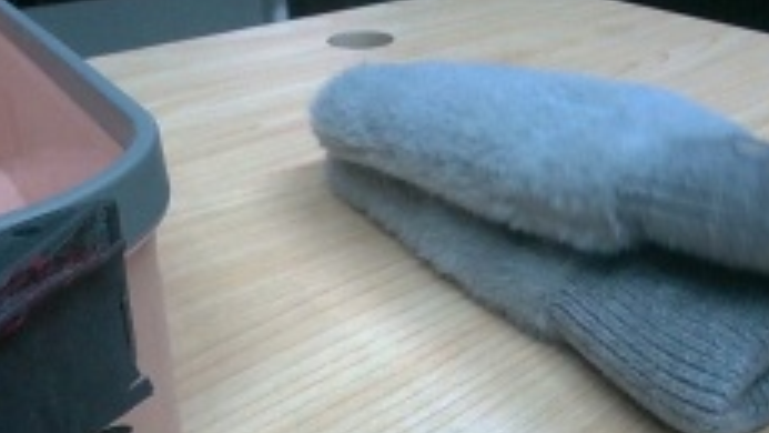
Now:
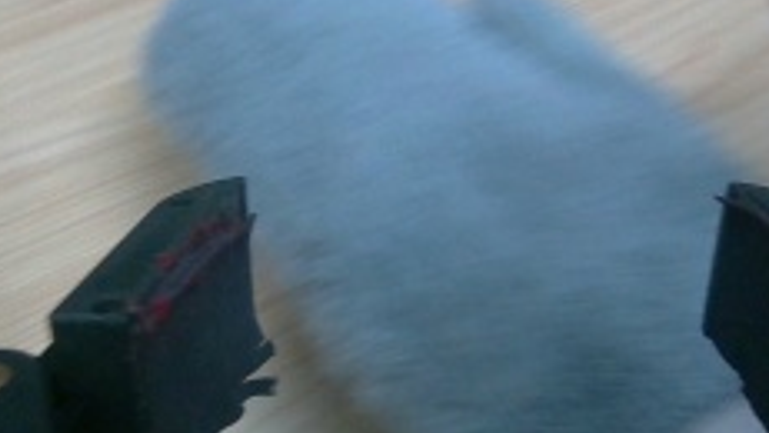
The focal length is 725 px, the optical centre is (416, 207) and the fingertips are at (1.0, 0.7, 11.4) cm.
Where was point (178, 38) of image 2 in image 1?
[349, 87]
